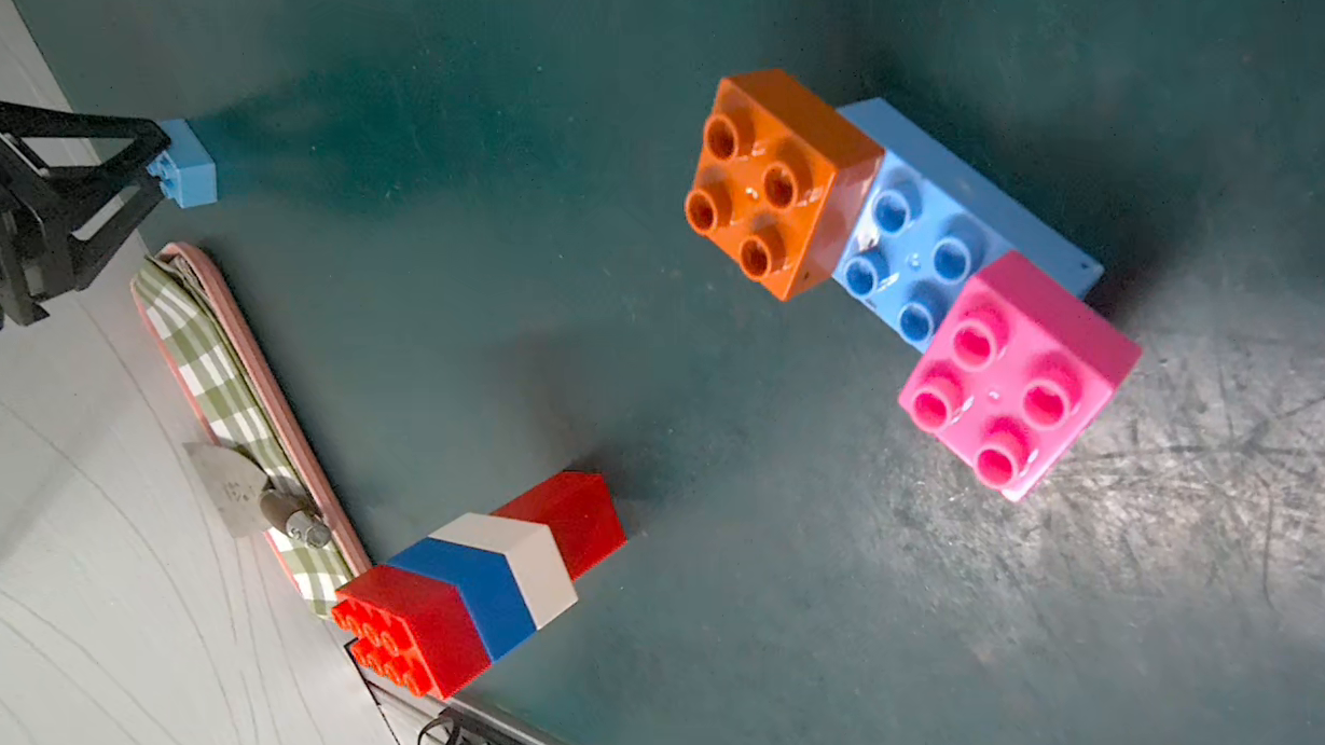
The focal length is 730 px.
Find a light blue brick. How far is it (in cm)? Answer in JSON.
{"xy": [940, 220], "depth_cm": 15.4}
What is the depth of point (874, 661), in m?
0.251
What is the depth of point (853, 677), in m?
0.262
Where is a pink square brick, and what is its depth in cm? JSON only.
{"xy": [1026, 363], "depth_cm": 13.4}
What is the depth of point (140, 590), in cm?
62.8
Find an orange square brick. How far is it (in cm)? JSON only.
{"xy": [789, 166], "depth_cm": 14.4}
